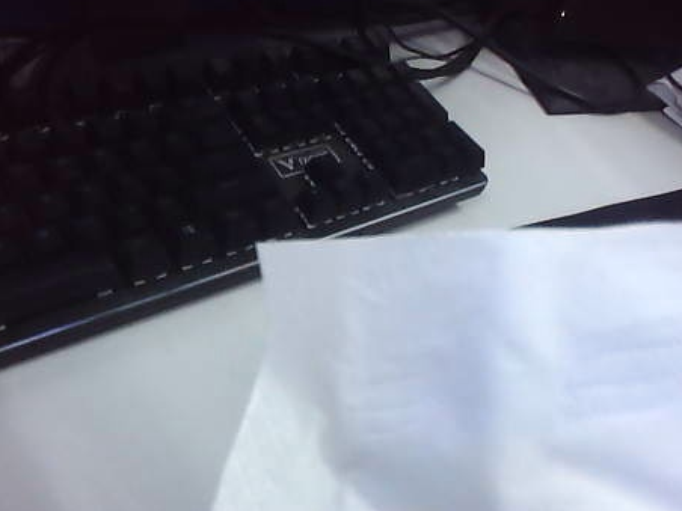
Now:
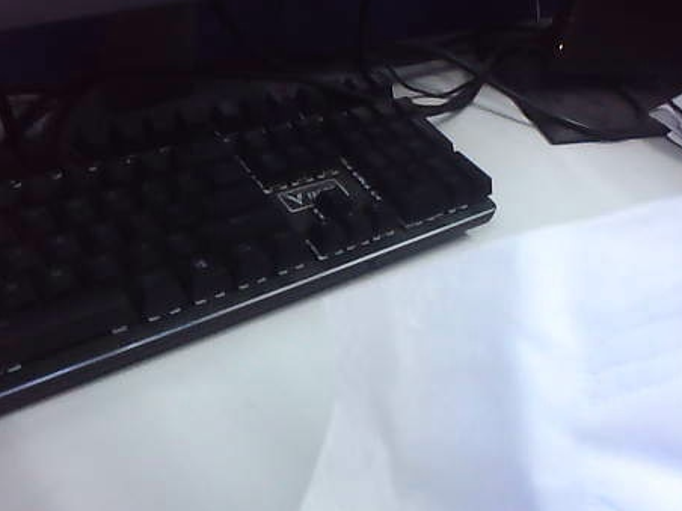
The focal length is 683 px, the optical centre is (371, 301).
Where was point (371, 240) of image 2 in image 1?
[361, 210]
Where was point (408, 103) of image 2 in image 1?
[404, 66]
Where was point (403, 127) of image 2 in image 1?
[398, 93]
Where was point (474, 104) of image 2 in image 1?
[472, 68]
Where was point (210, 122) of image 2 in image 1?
[202, 80]
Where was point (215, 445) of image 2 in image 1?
[198, 411]
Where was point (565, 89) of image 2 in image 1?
[564, 57]
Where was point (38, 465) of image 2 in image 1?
[22, 424]
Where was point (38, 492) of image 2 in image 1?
[22, 451]
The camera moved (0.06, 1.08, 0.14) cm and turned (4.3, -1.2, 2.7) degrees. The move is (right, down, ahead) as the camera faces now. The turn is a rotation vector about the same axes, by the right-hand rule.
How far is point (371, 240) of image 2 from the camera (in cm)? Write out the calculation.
Same point in image 1: (361, 210)
Lens distortion: small
Corrected for the turn = (361, 210) rotated by (-4.3, 1.2, -2.7) degrees = (372, 262)
Shift in y = 262 − 240 = 22 px
Pixels from centre = 262 − 301 = -39 px
Depth = (focal length × move down − pixels from centre × move ahead) ÷ shift = (683 × 1.08 − (-39) × 0.14) ÷ 22 = (737.64 − (-5.46)) ÷ 22 = 743.1 ÷ 22 = 33.8 cm
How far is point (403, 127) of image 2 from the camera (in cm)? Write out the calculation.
Same point in image 1: (398, 93)
Lens distortion: small
Corrected for the turn = (398, 93) rotated by (-4.3, 1.2, -2.7) degrees = (403, 146)
Shift in y = 146 − 127 = 19 px
Pixels from centre = 146 − 301 = -155 px
Depth = (focal length × move down − pixels from centre × move ahead) ÷ shift = (683 × 1.08 − (-155) × 0.14) ÷ 19 = (737.64 − (-21.7)) ÷ 19 = 759.34 ÷ 19 = 40.0 cm
